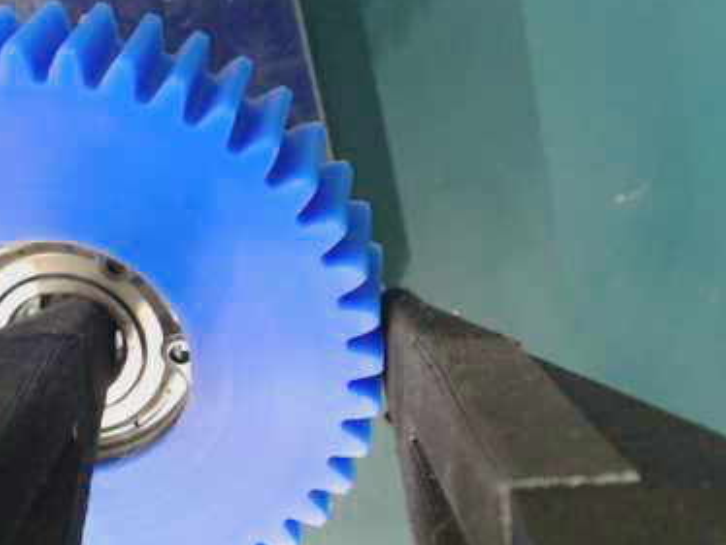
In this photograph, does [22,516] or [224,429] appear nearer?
[22,516]

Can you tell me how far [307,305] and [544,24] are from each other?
0.344ft

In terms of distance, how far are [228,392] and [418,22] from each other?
0.102 metres

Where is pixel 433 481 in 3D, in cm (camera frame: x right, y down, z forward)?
(0.7, 2.2, 13.1)

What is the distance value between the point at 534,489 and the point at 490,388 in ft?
0.069

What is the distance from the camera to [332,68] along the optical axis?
0.774ft

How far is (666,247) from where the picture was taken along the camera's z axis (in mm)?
253

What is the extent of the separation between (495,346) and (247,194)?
0.036 m

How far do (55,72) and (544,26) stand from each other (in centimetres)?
11.9

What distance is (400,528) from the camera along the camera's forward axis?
275 millimetres

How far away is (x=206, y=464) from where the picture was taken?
161mm

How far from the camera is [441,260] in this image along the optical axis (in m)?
0.251

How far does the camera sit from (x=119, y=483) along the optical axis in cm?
16.3

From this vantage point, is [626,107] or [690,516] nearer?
[690,516]

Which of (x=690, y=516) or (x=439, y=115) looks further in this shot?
(x=439, y=115)

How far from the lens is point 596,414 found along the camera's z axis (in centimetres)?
10.7

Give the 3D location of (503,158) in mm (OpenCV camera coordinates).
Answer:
(27, -22, 244)

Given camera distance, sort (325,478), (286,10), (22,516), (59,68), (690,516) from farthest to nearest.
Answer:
(286,10) > (325,478) > (59,68) > (22,516) > (690,516)

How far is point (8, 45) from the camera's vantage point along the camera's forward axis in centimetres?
13.9

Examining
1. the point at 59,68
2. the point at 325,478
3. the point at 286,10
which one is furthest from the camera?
the point at 286,10

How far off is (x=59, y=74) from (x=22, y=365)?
0.038 metres

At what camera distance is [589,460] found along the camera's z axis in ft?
0.317

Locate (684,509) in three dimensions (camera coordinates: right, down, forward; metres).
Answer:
(0.022, 0.016, 0.088)
